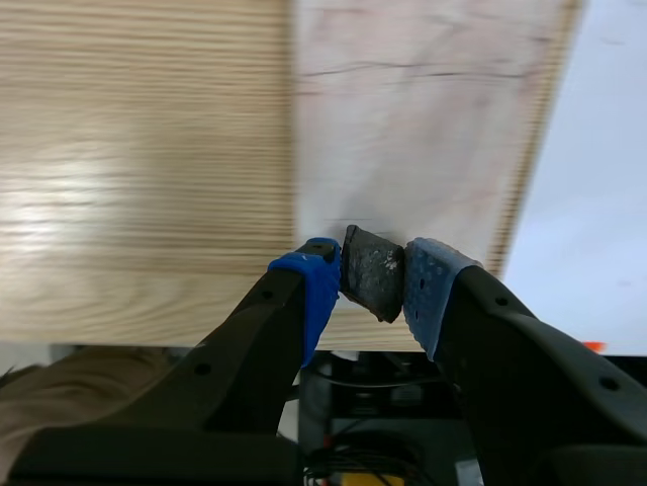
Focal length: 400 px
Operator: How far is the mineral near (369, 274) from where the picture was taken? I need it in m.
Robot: 0.141 metres
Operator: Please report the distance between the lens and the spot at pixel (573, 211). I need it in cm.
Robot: 12.7 centimetres
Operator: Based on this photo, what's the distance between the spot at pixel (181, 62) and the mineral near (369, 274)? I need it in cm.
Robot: 8.8 centimetres
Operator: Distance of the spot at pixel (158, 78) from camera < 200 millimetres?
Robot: yes
